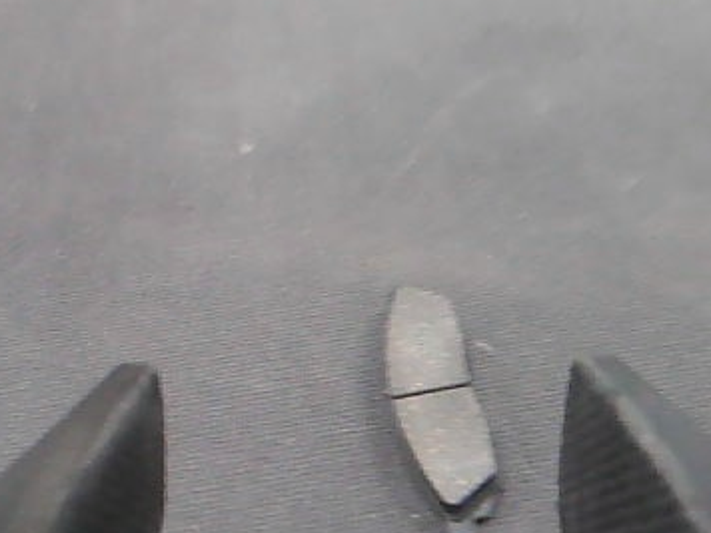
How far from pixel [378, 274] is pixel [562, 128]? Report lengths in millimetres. 131 millimetres
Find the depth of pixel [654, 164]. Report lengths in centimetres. 47.9 centimetres
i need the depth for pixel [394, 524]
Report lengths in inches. 14.8 inches
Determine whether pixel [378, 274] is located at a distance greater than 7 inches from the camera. Yes
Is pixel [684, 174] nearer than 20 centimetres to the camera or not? No
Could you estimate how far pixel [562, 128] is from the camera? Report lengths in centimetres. 50.0 centimetres
